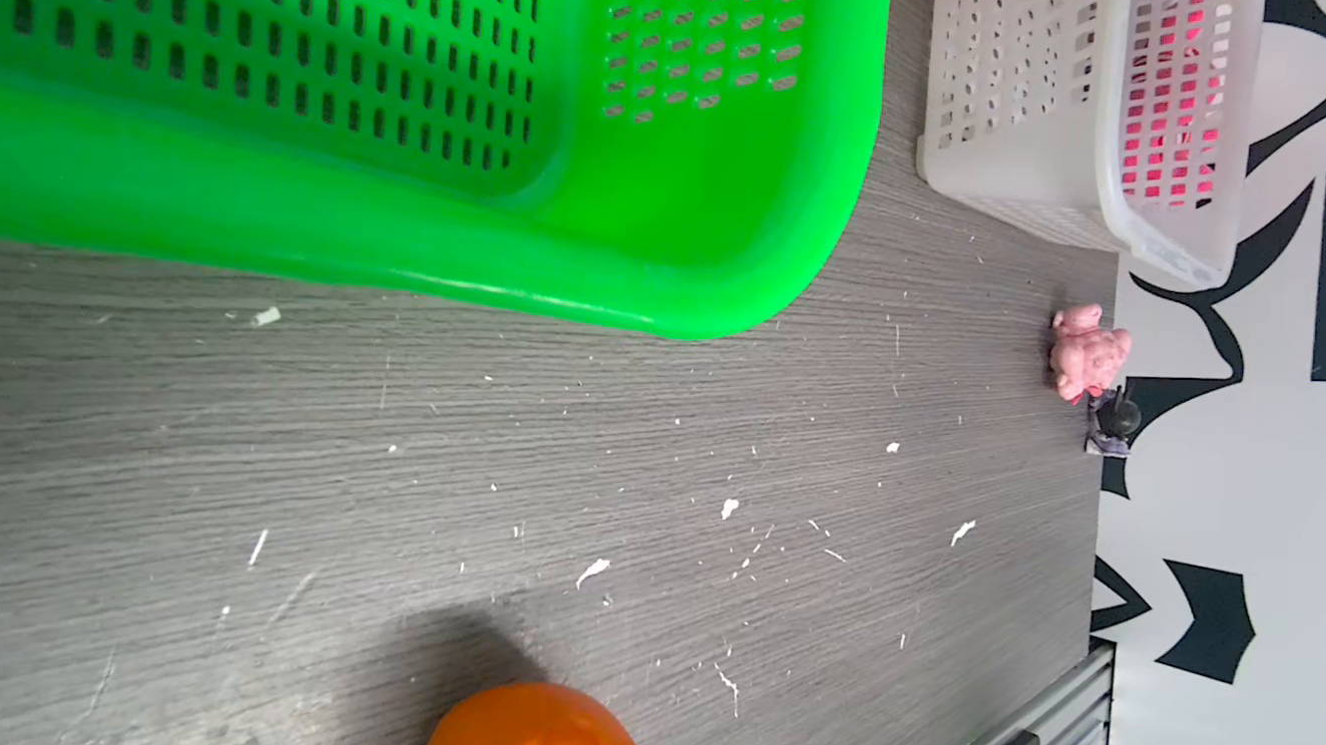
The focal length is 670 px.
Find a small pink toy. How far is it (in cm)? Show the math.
Position in the image: (1087, 356)
Edges: (1051, 360), (1130, 342)
Apparent span = √((1130 - 1051)² + (360 - 342)²) = 81 px
Physical span ≈ 5.8 cm
Depth = focal length · physical span / apparent span = 670 · 5.8 / 81 = 48.0 cm
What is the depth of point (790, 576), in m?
0.328
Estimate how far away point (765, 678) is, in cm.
32.2
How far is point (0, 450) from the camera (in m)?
0.143
